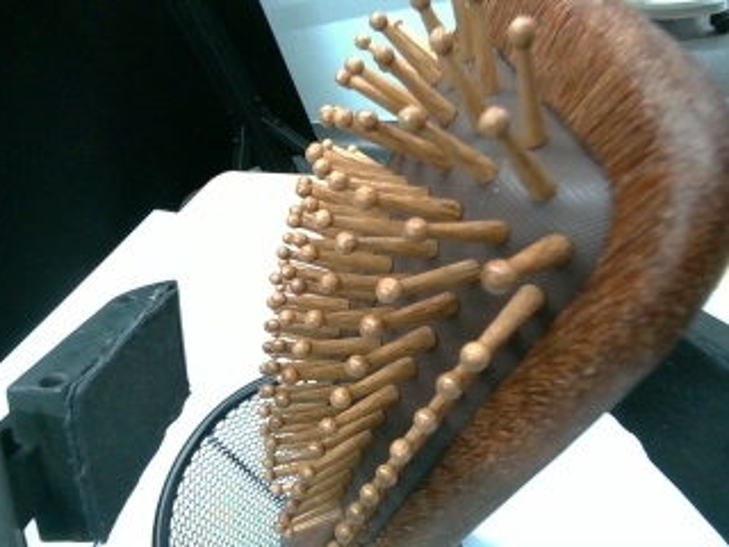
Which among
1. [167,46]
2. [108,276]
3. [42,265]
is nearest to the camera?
[108,276]

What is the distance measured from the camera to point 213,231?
1.538 ft

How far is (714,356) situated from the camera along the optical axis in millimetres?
69

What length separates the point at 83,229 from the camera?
4.129 ft

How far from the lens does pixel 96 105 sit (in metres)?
1.233

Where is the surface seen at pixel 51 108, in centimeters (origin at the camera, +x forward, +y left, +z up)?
(114.8, 75.4, 39.8)

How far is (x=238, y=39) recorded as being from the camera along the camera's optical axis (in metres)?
1.315

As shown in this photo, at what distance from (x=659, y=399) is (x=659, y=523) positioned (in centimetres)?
16.1

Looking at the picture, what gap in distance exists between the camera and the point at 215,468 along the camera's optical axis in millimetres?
183

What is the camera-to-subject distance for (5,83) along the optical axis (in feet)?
3.487

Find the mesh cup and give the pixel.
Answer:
(203, 479)

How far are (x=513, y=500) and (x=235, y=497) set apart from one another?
0.401ft

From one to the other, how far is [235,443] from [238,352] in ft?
0.536

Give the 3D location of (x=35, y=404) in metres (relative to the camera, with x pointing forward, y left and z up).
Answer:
(0.064, 0.044, -0.018)

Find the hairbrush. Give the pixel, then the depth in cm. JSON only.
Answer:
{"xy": [545, 286], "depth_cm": 5.1}

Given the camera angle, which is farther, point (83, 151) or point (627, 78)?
point (83, 151)

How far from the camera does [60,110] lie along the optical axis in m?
1.164

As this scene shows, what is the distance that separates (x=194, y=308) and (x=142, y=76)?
1.160m

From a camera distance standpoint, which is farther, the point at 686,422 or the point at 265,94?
the point at 265,94
